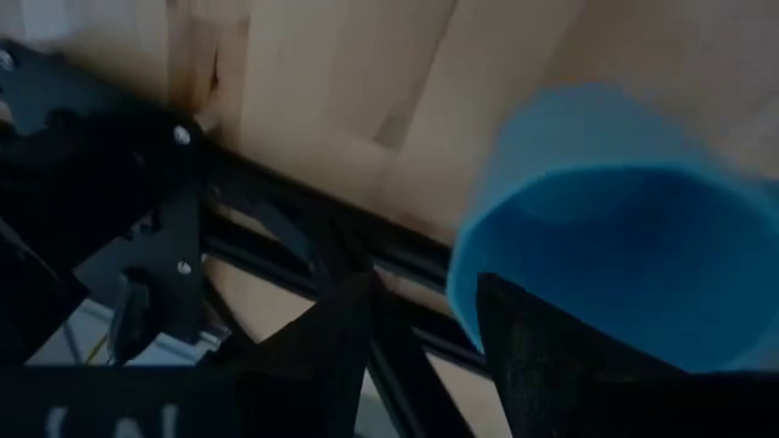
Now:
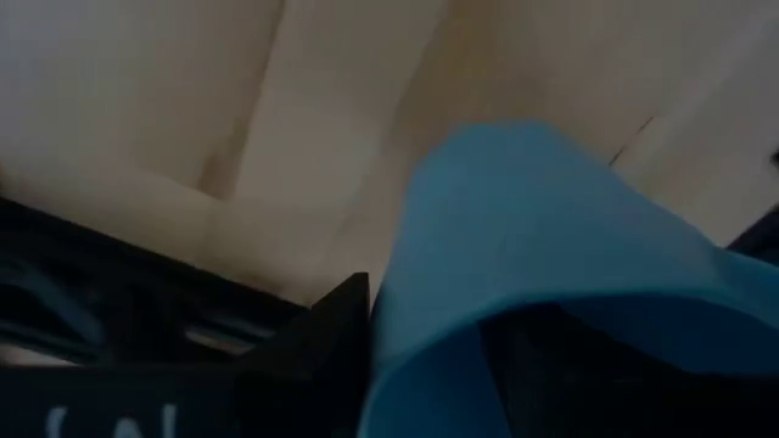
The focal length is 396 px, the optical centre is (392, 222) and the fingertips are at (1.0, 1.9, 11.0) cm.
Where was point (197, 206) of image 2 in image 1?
[373, 156]
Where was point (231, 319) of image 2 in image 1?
[403, 253]
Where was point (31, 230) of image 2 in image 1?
[256, 174]
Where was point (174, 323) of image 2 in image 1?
[365, 255]
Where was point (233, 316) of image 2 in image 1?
[403, 251]
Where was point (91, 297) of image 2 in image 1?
[304, 226]
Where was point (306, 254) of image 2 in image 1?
[449, 201]
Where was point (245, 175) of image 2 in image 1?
[413, 131]
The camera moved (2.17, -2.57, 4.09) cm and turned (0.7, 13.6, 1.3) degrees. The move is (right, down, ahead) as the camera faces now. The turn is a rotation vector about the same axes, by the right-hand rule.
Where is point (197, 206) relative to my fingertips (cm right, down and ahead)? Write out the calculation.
In image 1: (373, 156)
Lens distortion: small
With the camera's turn undone = (373, 156) rotated by (-0.7, -13.6, -1.3) degrees = (274, 160)
Disparity in x = 274 - 197 = 77 px
Pixels from centre = 274 - 392 = -118 px
Depth = (focal length * move right - pixels from centre * move ahead) / disparity = (396 * 2.17 - (-118) * 4.09) / 77 = (859.32 - (-482.62)) / 77 = 1341.94 / 77 = 17.4 cm
Right of the camera = (x - centre x) * depth / focal length = (197 - 392) * 17.4 / 396 = -8.6 cm
Down from the camera = (y - centre y) * depth / focal length = (206 - 222) * 17.4 / 396 = -0.7 cm
Offset = (right, down, depth) - fingertips = (-8.6, -0.7, 17.4) - (1.0, 1.9, 11.0) = (-9.6, -2.6, 6.4) cm
If I closed now, would that point be between the fingertips? no
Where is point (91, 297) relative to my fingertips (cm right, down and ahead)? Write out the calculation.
In image 1: (304, 226)
Lens distortion: small
With the camera's turn undone = (304, 226) rotated by (-0.7, -13.6, -1.3) degrees = (198, 235)
Disparity in x = 198 - 91 = 107 px
Pixels from centre = 198 - 392 = -194 px
Depth = (focal length * move right - pixels from centre * move ahead) / disparity = (396 * 2.17 - (-194) * 4.09) / 107 = (859.32 - (-793.46)) / 107 = 1652.78 / 107 = 15.4 cm
Right of the camera ~ -11.9 cm
Down from the camera ~ 3.0 cm
Offset = (right, down, depth) - fingertips = (-11.9, 3.0, 15.4) - (1.0, 1.9, 11.0) = (-12.9, 1.1, 4.4) cm
If I closed now, would that point be between the fingertips? no
